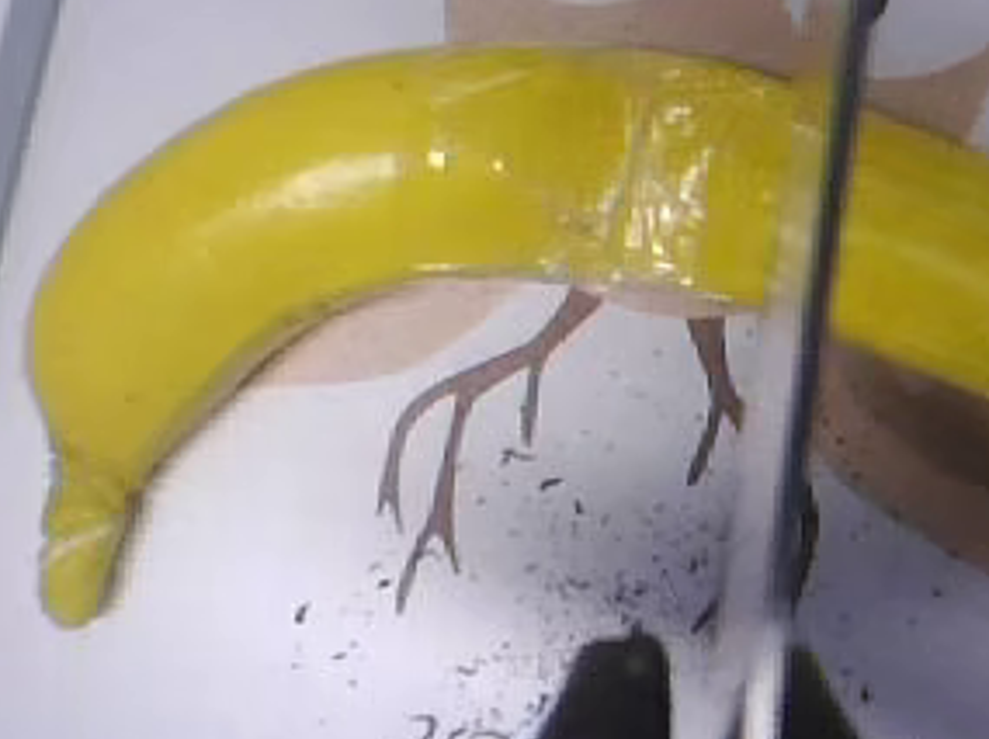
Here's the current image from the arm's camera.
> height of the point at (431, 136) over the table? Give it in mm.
Approximately 34 mm
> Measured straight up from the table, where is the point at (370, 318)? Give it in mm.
Approximately 0 mm
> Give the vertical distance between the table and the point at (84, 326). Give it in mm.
Approximately 28 mm
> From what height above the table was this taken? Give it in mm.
Approximately 268 mm
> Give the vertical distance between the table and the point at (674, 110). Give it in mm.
Approximately 32 mm
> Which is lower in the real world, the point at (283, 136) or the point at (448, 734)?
The point at (448, 734)
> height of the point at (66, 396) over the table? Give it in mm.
Approximately 24 mm
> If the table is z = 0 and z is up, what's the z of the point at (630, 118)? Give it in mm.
Approximately 32 mm
